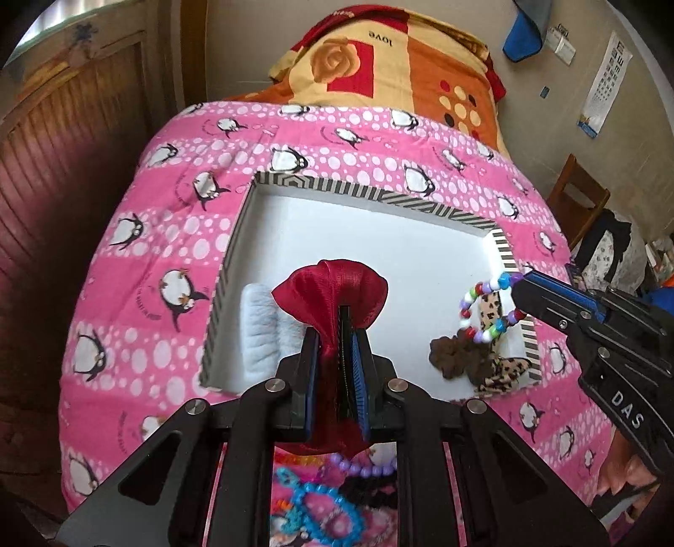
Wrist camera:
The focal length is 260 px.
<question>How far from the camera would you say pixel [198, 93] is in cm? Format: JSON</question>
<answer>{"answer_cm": 51.2}</answer>
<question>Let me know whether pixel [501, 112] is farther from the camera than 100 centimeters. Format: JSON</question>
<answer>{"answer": false}</answer>
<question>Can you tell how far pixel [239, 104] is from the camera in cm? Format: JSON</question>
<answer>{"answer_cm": 36.2}</answer>
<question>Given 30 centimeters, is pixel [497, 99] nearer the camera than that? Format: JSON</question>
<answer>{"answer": false}</answer>
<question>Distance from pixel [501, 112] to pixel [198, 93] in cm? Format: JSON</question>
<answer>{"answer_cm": 91.2}</answer>
